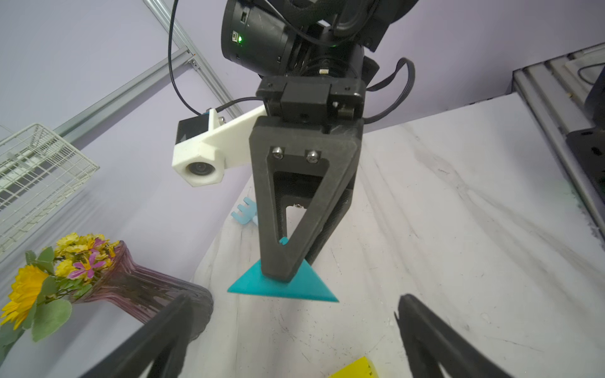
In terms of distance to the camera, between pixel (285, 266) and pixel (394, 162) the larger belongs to pixel (394, 162).
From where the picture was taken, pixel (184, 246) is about 58.2 centimetres away.
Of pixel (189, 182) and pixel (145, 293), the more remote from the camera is pixel (145, 293).
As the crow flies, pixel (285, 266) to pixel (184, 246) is 57.7 centimetres.
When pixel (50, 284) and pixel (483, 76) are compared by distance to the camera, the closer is pixel (50, 284).
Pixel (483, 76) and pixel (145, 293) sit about 79.3 centimetres from each other.
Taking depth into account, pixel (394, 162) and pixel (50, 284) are 60.1 centimetres apart.
